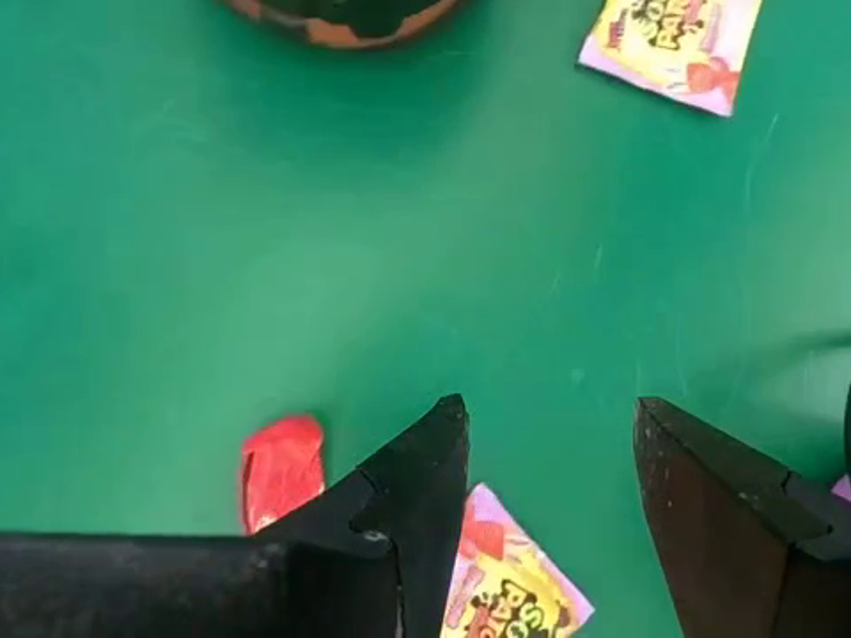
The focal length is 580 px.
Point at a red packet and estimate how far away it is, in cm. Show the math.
Pixel: (284, 472)
Opposite edges: (241, 475), (323, 472)
Span in the image = √((323 - 241)² + (475 - 472)²) = 82 px
Real span ≈ 3.1 cm
Depth = focal length · real span / span in the image = 580 · 3.1 / 82 = 21.9 cm
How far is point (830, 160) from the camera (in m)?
0.301
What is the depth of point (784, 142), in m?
0.296
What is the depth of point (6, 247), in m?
0.222
